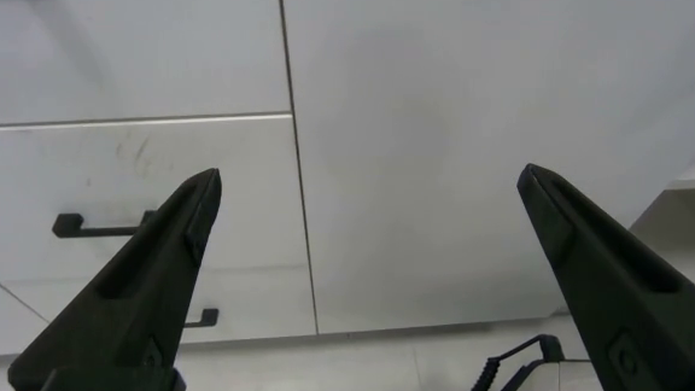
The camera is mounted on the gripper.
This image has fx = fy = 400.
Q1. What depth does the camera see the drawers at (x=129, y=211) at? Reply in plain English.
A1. It's about 37.4 cm away.

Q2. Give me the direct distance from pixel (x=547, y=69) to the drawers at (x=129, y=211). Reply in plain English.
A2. approx 38.1 cm

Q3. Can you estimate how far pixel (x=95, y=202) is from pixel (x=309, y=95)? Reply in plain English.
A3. 23.1 cm

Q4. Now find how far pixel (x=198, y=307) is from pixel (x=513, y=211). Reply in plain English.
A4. I get 40.6 cm.

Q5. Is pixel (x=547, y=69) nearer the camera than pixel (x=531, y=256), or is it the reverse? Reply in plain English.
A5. Pixel (x=547, y=69) is the nearer one.

